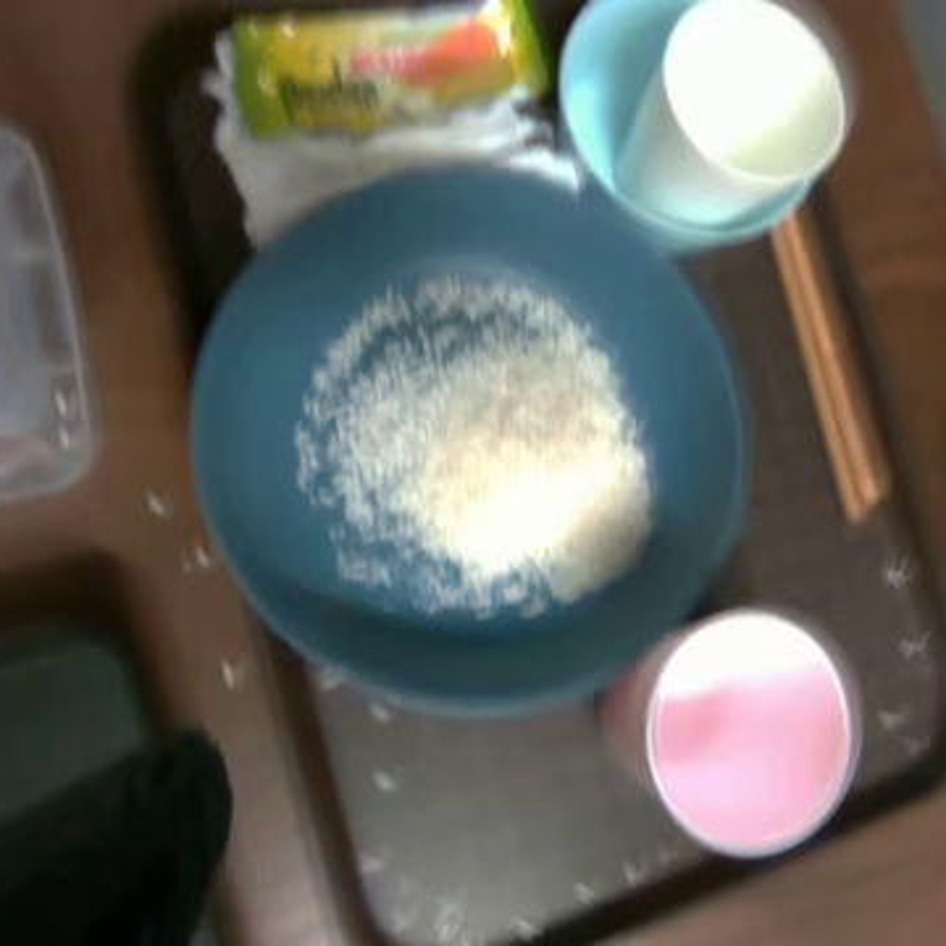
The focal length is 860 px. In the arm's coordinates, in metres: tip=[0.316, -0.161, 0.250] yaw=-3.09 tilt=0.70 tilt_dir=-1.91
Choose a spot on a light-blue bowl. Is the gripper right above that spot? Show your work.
Light-blue bowl: at (603, 114)
Where the gripper would land: (406, 678)
Gap right in the image ≈ 0.072 m
Gap up in the image ≈ 0.235 m
Image right, in the arm's axes = (cos(yaw), sin(yaw)) = (cos(-3.09), sin(-3.09)) = (-0.999, -0.052)
Image up, in the arm's axes = (-sin(yaw), cos(yaw)) = (0.052, -0.999)
Move = gap right * image right + gap up * image up = 0.072 * (-0.999, -0.052) + 0.235 * (0.052, -0.999) = (-0.060, -0.239) m
Target = tip + move = (0.316, -0.161) + (-0.060, -0.239) = (0.256, -0.400) m
Length of the move = sqrt((-0.060)^2 + (-0.239)^2) = 0.246 m
Lined up (within 0.02 m)? 0.246 >= 0.02, so no
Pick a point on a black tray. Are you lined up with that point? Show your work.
Black tray: at (497, 842)
Where the gripper would land: (406, 678)
Gap right in the image ≈ 0.043 m
Gap up in the image ≈ -0.066 m
Image right, in the arm's axes = (cos(yaw), sin(yaw)) = (cos(-3.09), sin(-3.09)) = (-0.999, -0.052)
Image up, in the arm's axes = (-sin(yaw), cos(yaw)) = (0.052, -0.999)
Move = gap right * image right + gap up * image up = 0.043 * (-0.999, -0.052) + (-0.066) * (0.052, -0.999) = (-0.046, 0.064) m
Target = tip + move = (0.316, -0.161) + (-0.046, 0.064) = (0.270, -0.097) m
Length of the move = sqrt((-0.046)^2 + 0.064^2) = 0.079 m
Lined up (within 0.02 m)? 0.079 >= 0.02, so no
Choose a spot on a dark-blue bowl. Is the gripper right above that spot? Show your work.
Dark-blue bowl: at (455, 222)
Where the gripper would land: (406, 678)
Gap right in the image ≈ 0.012 m
Gap up in the image ≈ 0.175 m
Image right, in the arm's axes = (cos(yaw), sin(yaw)) = (cos(-3.09), sin(-3.09)) = (-0.999, -0.052)
Image up, in the arm's axes = (-sin(yaw), cos(yaw)) = (0.052, -0.999)
Move = gap right * image right + gap up * image up = 0.012 * (-0.999, -0.052) + 0.175 * (0.052, -0.999) = (-0.003, -0.175) m
Target = tip + move = (0.316, -0.161) + (-0.003, -0.175) = (0.313, -0.336) m
Length of the move = sqrt((-0.003)^2 + (-0.175)^2) = 0.175 m
Lined up (within 0.02 m)? 0.175 >= 0.02, so no
